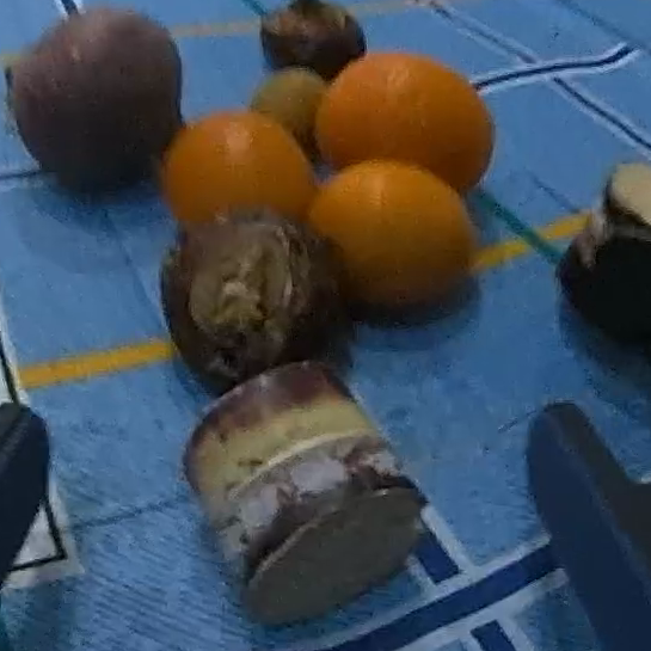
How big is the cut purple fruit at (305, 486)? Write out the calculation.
Actual size ≈ 3.1 cm
Endpoints: (212, 533), (390, 444)
Apparent size = √((390 - 212)² + (533 - 444)²) = 199 px
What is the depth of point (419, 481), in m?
0.134
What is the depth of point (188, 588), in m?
0.114
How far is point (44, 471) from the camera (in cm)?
10.7
